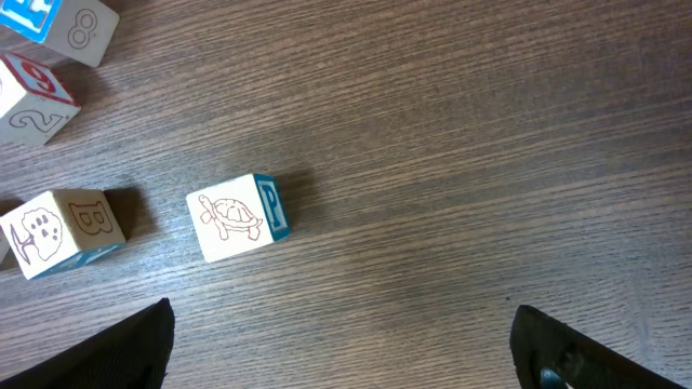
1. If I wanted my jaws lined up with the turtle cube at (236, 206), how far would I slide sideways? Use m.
0.043 meters left.
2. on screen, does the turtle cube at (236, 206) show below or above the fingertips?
Above.
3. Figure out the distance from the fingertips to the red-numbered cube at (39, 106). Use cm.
About 17.4 centimeters.
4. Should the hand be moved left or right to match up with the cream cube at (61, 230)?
Left.
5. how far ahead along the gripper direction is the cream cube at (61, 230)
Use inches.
About 2.2 inches.
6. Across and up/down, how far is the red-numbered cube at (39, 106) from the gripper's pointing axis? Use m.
0.142 meters left, then 0.041 meters up.
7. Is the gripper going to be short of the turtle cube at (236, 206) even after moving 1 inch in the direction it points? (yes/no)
Yes.
